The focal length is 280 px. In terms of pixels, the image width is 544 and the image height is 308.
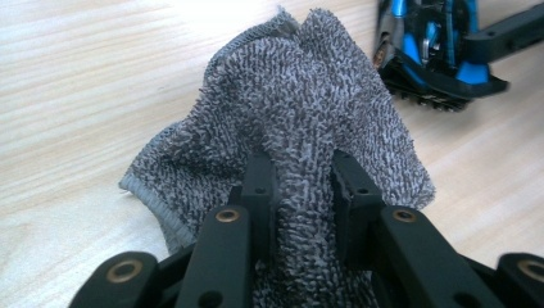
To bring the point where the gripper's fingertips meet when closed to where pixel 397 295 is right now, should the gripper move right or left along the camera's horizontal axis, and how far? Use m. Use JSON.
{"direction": "right", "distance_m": 0.018}

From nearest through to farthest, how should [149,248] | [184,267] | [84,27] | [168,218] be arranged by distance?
[184,267]
[168,218]
[149,248]
[84,27]

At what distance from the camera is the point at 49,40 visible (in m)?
0.166

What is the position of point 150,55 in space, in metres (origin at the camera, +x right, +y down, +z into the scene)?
(-0.075, -0.061, 0.171)

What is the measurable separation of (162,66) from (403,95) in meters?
0.153

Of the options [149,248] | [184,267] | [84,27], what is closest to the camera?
[184,267]

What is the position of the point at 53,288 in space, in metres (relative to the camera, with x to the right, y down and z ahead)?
(-0.093, 0.057, 0.117)

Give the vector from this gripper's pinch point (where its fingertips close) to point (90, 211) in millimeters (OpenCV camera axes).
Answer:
(-96, 20, 18)

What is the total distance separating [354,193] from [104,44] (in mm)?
177

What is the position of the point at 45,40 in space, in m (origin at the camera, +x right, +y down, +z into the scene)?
(-0.136, -0.068, 0.166)

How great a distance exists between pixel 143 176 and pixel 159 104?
0.075 metres

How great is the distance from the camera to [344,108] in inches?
3.73

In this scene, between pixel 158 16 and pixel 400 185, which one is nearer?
pixel 400 185

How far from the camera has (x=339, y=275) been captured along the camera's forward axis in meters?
0.076

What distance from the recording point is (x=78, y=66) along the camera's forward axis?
0.162 metres

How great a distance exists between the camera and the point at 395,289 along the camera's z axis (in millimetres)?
62

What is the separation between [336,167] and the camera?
0.083 metres

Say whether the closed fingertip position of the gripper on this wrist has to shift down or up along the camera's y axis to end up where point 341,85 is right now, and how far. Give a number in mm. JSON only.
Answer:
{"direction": "up", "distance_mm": 32}

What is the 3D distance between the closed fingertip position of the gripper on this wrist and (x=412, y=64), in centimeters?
9.6

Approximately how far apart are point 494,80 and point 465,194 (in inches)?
2.65

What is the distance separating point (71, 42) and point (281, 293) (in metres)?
0.187

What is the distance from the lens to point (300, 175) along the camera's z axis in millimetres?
83

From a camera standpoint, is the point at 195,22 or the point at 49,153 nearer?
the point at 49,153

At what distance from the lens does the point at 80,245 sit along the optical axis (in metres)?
0.125

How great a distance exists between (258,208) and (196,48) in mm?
143

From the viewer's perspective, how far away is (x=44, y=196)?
13.1 cm
